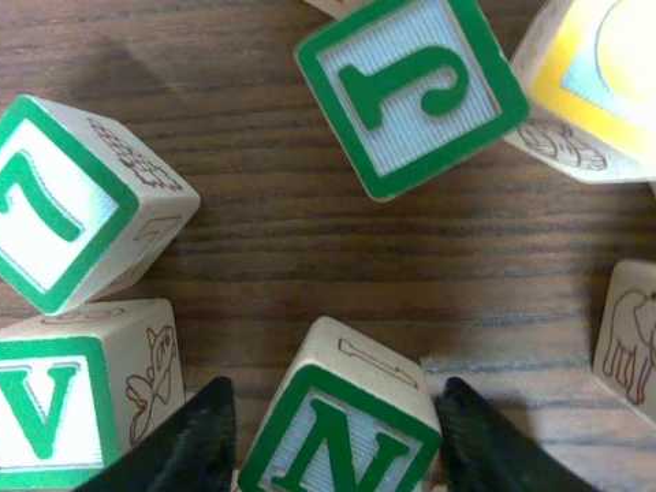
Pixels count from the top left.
how far away is the surface at <112, 137> from the camera in this shot I'd say 9.3 centimeters.
Please tell me the depth of the yellow cube seen at <651, 69> as seen from the camera. It's about 7.0 centimeters away.
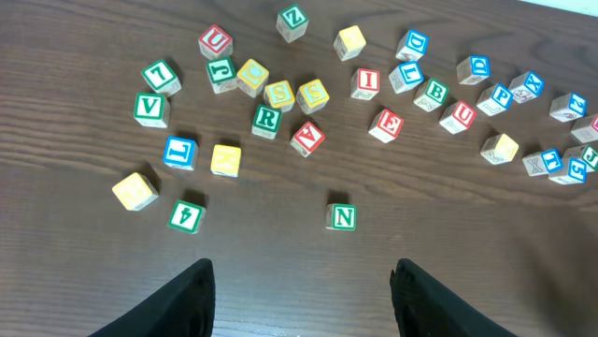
how far away is the table seen at <76, 282> from the camera in this shot I'd say 32.4 centimeters.
Please tell me the depth of the surface at <355, 104> as seen from the camera. It's about 42.3 centimeters away.
